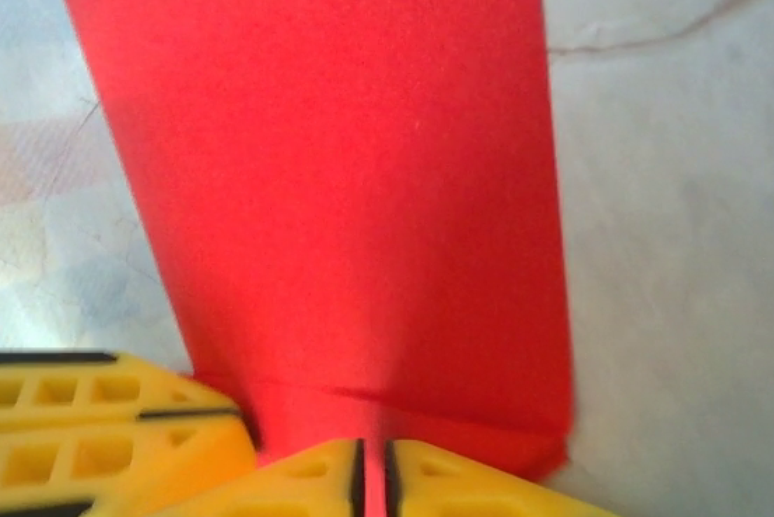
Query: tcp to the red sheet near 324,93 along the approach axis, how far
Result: 1.5 cm from the fingertips.
